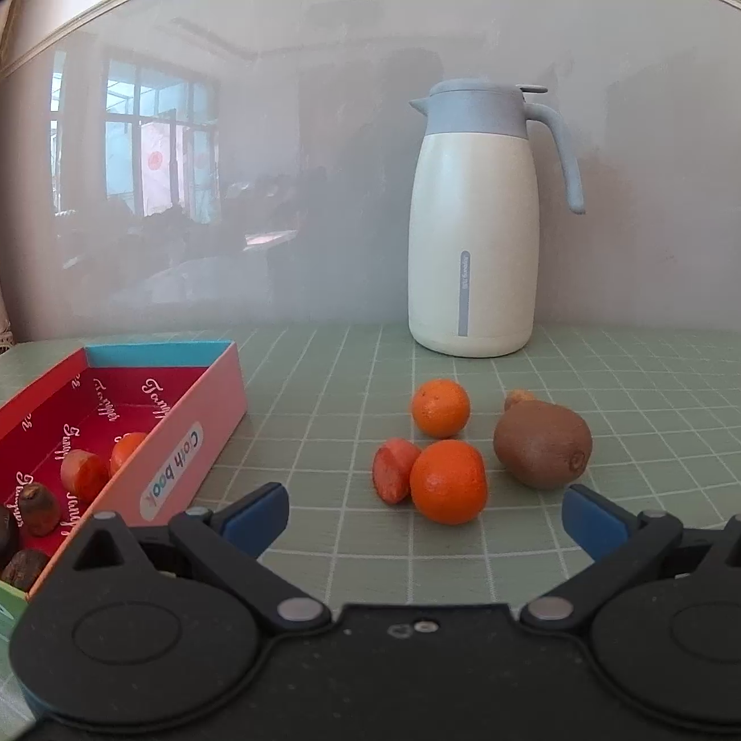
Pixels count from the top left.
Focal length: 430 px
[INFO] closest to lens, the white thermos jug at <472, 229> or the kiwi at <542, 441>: kiwi
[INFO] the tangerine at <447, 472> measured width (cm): 3.6
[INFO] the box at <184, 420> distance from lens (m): 0.204
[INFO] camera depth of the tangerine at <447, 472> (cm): 19.3
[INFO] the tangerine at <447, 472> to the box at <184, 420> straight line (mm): 143
